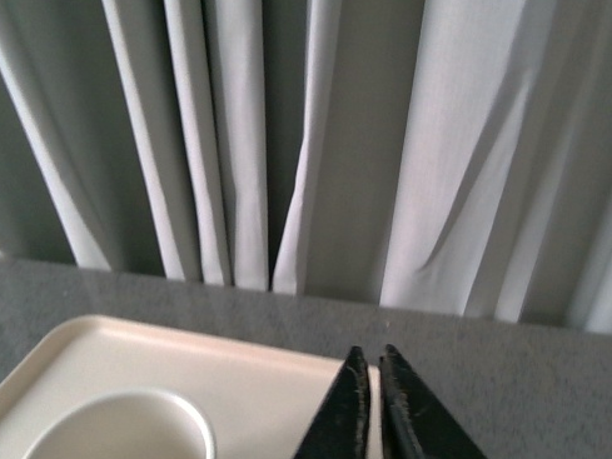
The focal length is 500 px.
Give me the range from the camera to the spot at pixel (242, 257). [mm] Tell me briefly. The spot at pixel (242, 257) appears at a camera distance of 474 millimetres.
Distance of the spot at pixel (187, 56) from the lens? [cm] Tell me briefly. The distance from the camera to the spot at pixel (187, 56) is 36.3 centimetres.
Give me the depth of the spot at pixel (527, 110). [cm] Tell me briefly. The estimated depth of the spot at pixel (527, 110) from the camera is 30.8 centimetres.
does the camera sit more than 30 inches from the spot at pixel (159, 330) No.
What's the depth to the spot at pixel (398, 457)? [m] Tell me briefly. The distance between the lens and the spot at pixel (398, 457) is 0.077 metres.
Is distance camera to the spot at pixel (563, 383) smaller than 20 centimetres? No.
